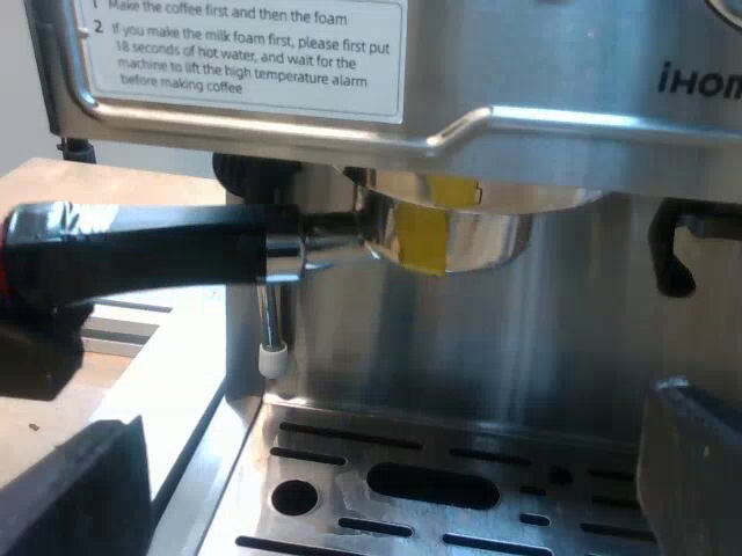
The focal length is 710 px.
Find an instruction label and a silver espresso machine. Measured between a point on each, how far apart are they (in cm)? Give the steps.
Instruction label: at (326, 58), depth ≈ 14.8 cm
Silver espresso machine: at (518, 168), depth ≈ 15.4 cm
Gap across the image ≈ 4.7 cm
Depth gap = 15.4 − 14.8 = 0.6 cm
Total distance = √(gap across the image² + depth gap²) = √(4.7² + 0.6²) = 4.7 cm
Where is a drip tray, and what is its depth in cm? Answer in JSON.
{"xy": [328, 483], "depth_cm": 29.9}
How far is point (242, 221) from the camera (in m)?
0.22
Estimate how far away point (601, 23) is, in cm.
13.8
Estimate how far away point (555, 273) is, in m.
0.30
